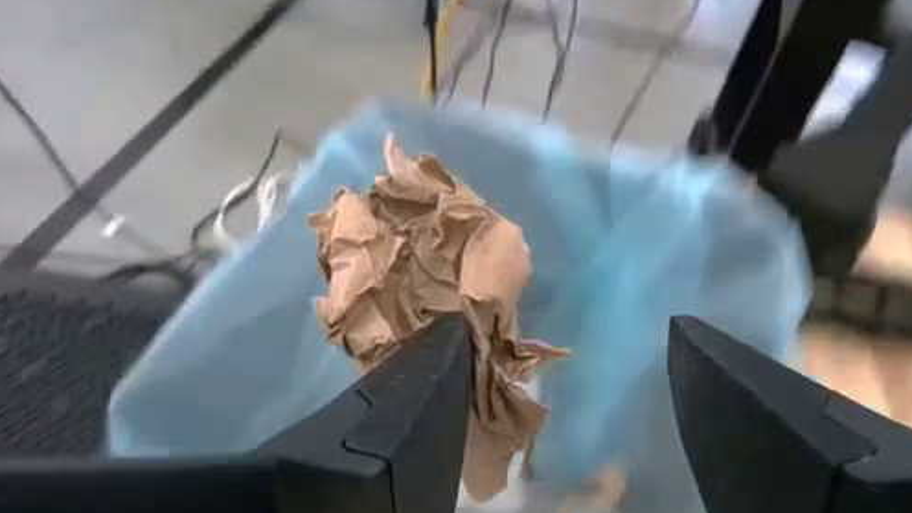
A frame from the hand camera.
Measured from the fingertips in the gripper frame, the crumpled scrap at 423,273 lies 3 cm to the left, 1 cm up and 2 cm forward.
